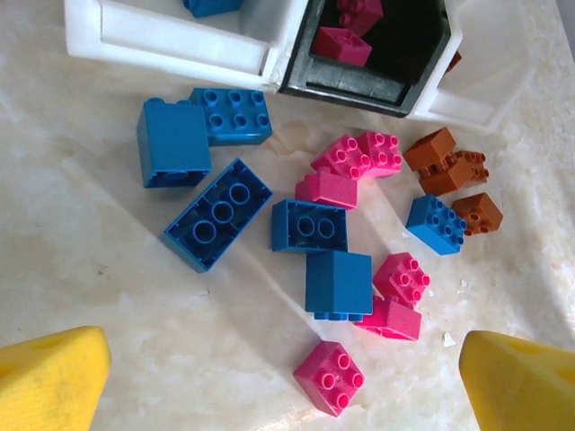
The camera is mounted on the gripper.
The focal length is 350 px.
Input: The single pink brick near column 330, row 377 vs point column 33, row 244, which is nearer the lens?
Output: Point column 33, row 244
Input: Could you figure out which of point column 158, row 330 and point column 499, row 359 is farther away?
Output: Point column 158, row 330
Input: If I'm looking through this camera, how far away is point column 145, row 33?
Output: Around 0.183m
Input: Quick sanity check: point column 539, row 392 more than 0.2m out from the camera? Yes or no?
Output: No
Input: Could you estimate how far point column 125, row 166 is from the camera?
Output: Around 0.202m
Input: Depth of point column 140, row 91 from the viewer?
Output: Around 0.216m
